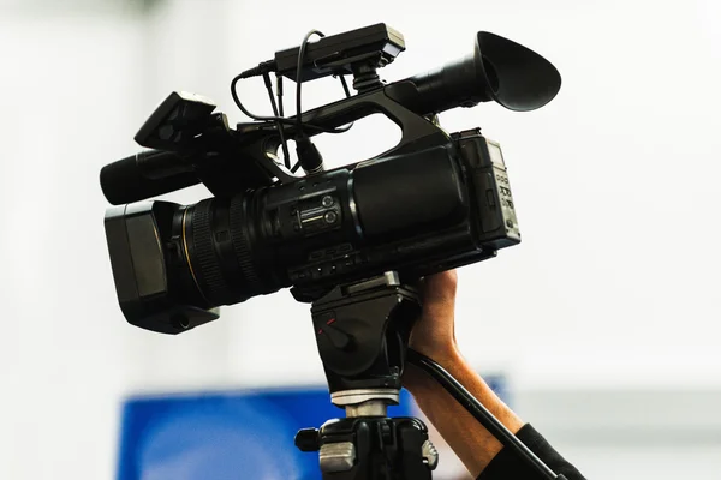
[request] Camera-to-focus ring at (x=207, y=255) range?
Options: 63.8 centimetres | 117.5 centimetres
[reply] 117.5 centimetres
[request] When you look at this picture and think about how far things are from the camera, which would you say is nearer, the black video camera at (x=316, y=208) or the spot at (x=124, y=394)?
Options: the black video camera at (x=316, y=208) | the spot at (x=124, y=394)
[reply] the black video camera at (x=316, y=208)
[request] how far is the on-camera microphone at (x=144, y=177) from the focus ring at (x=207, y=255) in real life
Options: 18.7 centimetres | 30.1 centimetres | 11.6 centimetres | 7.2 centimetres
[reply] 11.6 centimetres
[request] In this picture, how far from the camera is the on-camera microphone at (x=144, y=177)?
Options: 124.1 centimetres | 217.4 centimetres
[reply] 124.1 centimetres
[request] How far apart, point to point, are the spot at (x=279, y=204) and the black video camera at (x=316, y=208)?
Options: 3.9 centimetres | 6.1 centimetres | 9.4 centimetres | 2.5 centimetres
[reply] 3.9 centimetres
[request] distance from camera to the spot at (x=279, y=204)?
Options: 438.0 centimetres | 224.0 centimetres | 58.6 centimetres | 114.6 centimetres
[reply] 114.6 centimetres
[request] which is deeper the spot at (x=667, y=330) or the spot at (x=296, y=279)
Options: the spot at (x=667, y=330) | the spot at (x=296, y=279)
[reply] the spot at (x=667, y=330)
